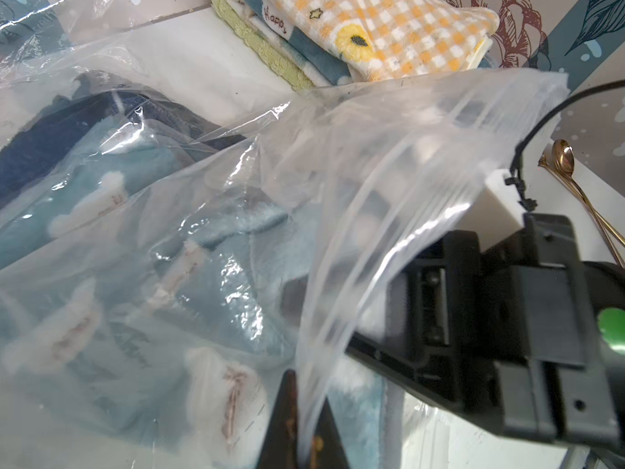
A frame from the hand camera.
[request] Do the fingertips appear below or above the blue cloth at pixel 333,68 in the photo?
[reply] The fingertips appear below the blue cloth at pixel 333,68 in the photo.
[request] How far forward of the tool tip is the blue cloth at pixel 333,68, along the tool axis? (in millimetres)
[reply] Looks like 342 millimetres.
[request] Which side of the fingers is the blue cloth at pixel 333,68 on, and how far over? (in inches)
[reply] About 1.8 inches to the right.
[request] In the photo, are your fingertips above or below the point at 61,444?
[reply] The fingertips appear above the point at 61,444 in the photo.
